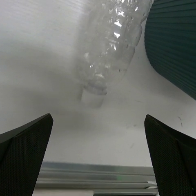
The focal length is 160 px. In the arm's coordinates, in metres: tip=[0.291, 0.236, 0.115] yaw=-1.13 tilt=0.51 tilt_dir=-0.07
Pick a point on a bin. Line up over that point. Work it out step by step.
Bin: at (194, 49)
Spot straight below the gripper: (82, 82)
Error right in the picture ≈ 0.085 m
Error up in the picture ≈ 0.061 m
Picture right, in the arm's axes = (cos(yaw), sin(yaw)) = (cos(-1.13), sin(-1.13)) = (0.427, -0.904)
Picture up, in the arm's axes = (-sin(yaw), cos(yaw)) = (0.904, 0.427)
Move = error right × picture right + error up × picture up = 0.085 × (0.427, -0.904) + 0.061 × (0.904, 0.427) = (0.091, -0.051) m
Goal = tip + move = (0.291, 0.236) + (0.091, -0.051) = (0.382, 0.185) m
Length of the move = √(0.091² + (-0.051)²) = 0.104 m
Lined up already (within 0.02 m)? 0.104 ≥ 0.02, so no
